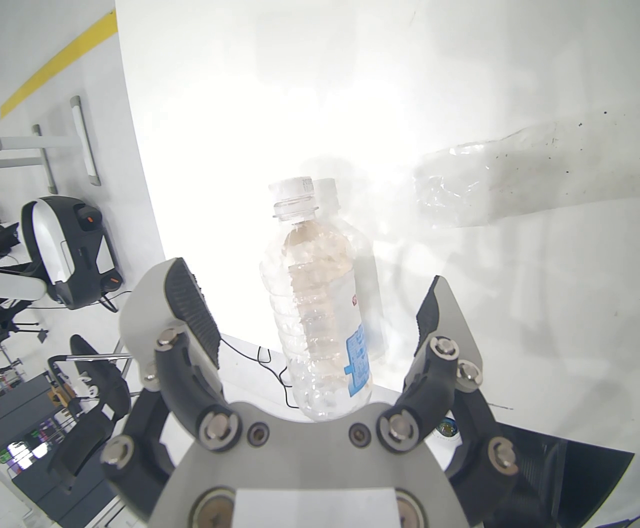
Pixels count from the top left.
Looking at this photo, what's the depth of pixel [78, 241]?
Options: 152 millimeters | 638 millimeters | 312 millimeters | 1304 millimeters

1304 millimeters

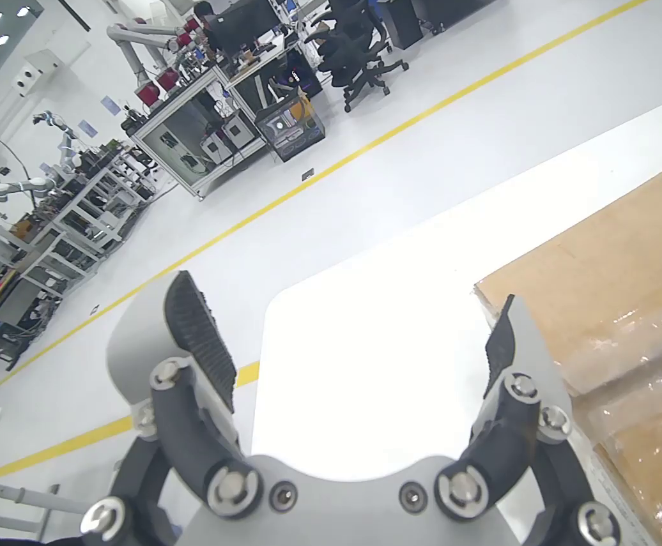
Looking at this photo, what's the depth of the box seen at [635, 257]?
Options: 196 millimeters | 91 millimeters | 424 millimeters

196 millimeters

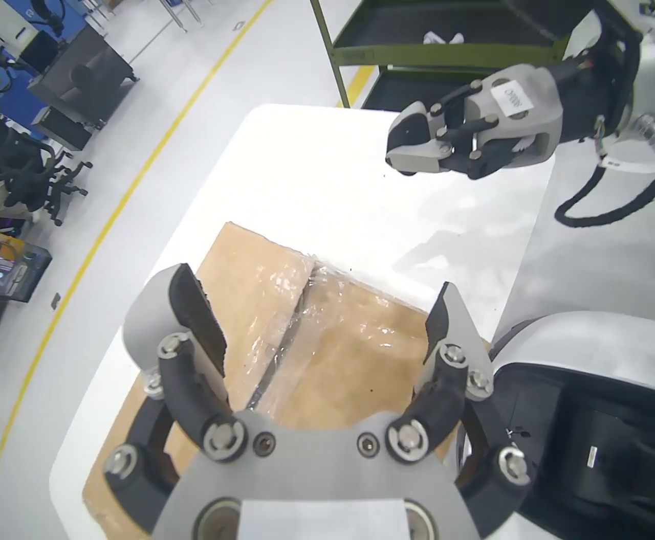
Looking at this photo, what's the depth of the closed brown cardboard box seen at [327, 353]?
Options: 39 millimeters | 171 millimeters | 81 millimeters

171 millimeters

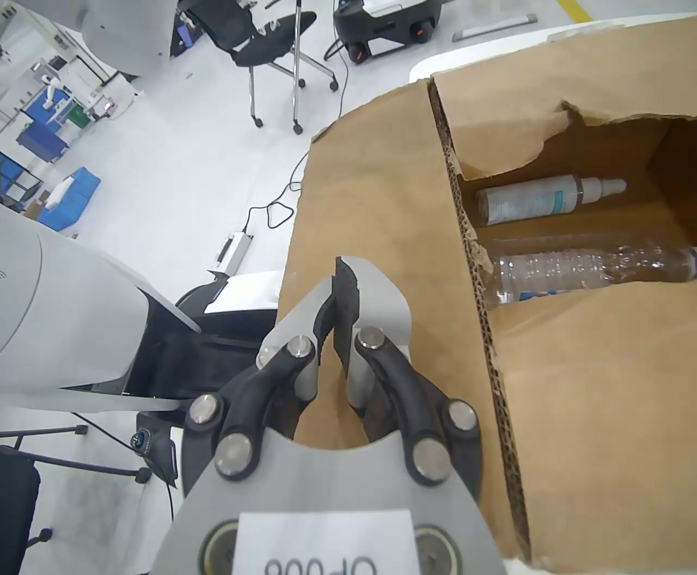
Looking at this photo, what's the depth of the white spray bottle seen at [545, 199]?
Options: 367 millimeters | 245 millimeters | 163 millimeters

245 millimeters

